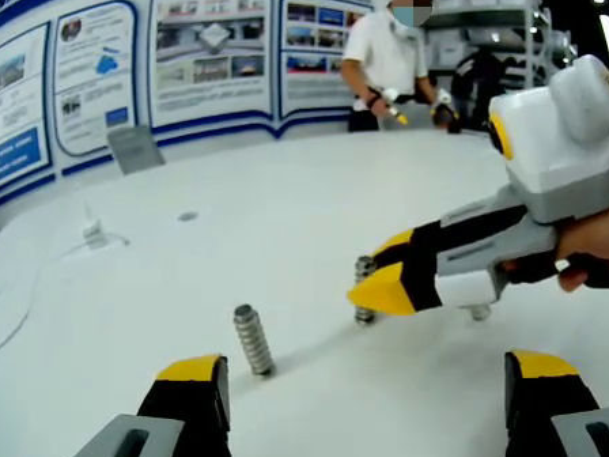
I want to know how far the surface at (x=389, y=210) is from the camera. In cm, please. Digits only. 42
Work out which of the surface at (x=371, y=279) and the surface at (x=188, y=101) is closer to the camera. surface at (x=371, y=279)
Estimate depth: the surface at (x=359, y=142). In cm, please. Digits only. 104
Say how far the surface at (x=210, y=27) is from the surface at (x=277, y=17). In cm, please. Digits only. 56
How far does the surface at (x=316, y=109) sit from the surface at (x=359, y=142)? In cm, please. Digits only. 150
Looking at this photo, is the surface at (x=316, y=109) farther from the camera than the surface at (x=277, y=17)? yes
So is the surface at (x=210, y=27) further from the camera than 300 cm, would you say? no
